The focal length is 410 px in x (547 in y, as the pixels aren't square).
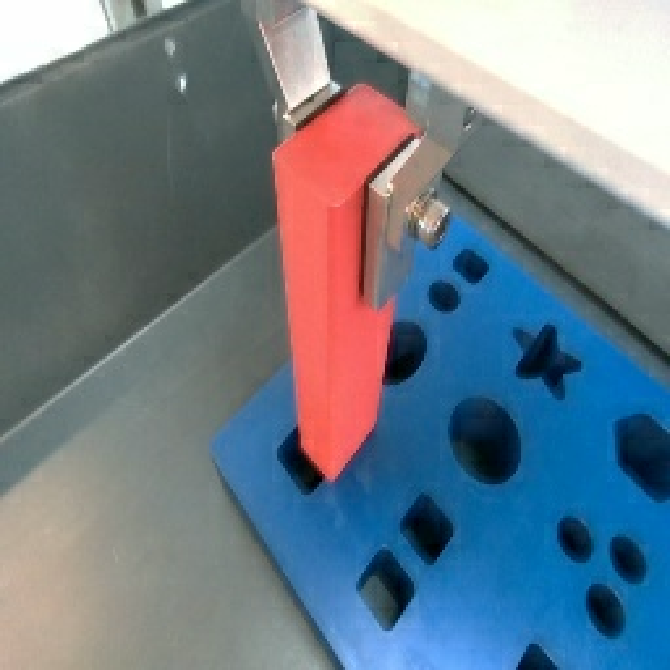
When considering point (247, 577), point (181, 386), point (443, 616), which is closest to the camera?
point (443, 616)

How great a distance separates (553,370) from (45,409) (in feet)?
1.200

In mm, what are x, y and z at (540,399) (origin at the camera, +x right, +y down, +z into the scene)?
(133, 30, 253)

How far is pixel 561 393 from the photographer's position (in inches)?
10.14

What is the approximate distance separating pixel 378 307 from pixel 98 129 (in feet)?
0.765

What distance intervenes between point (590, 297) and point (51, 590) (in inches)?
17.11

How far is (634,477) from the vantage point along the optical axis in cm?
26.4

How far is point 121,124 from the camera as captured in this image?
27.5 centimetres

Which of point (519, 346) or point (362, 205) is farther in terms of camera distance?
point (519, 346)

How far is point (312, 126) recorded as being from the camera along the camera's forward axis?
0.404 ft

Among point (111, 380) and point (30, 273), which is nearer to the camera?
point (30, 273)

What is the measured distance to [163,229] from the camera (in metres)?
0.319

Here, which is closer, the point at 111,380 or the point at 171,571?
the point at 171,571

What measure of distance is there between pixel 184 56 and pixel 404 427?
24.4 cm

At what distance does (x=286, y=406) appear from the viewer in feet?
0.817

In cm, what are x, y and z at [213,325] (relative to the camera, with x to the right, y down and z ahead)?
(-9.4, -0.6, 33.6)

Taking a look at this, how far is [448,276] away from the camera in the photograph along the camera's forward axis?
296 millimetres

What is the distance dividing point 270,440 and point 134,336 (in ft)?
0.526

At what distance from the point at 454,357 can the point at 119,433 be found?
0.781ft

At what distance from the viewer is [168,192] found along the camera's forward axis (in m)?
0.312

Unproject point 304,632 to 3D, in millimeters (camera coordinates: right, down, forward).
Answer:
(-13, 131, 238)

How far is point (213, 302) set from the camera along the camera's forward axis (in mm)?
347

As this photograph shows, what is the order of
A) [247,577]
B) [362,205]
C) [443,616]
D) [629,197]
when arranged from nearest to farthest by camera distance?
[629,197] < [362,205] < [443,616] < [247,577]
